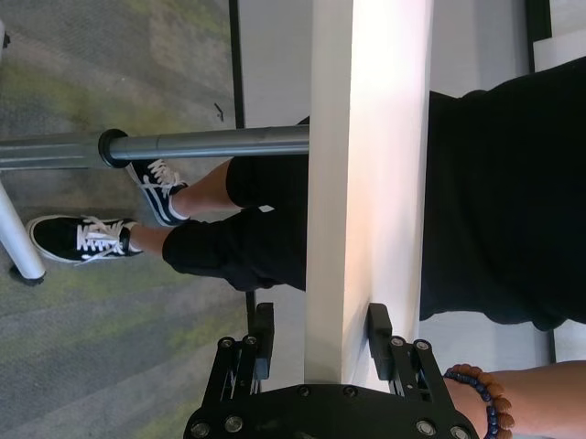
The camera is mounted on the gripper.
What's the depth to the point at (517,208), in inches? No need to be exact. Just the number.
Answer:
15
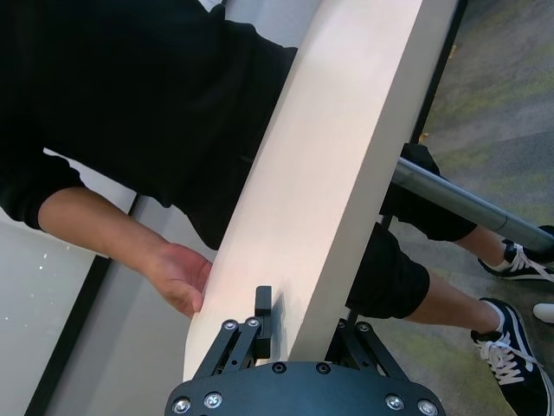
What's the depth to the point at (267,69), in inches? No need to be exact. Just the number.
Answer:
21
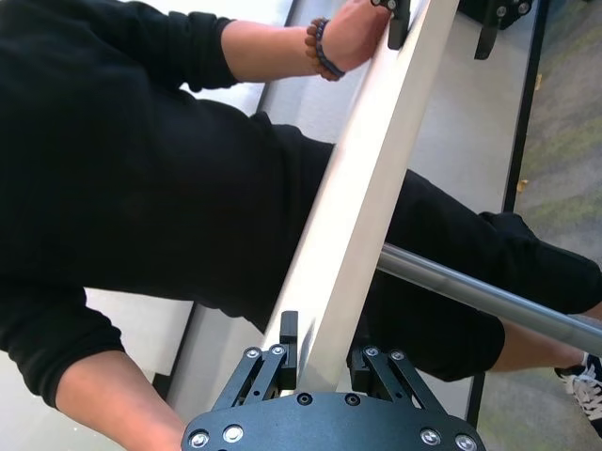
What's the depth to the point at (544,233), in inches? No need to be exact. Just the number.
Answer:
48
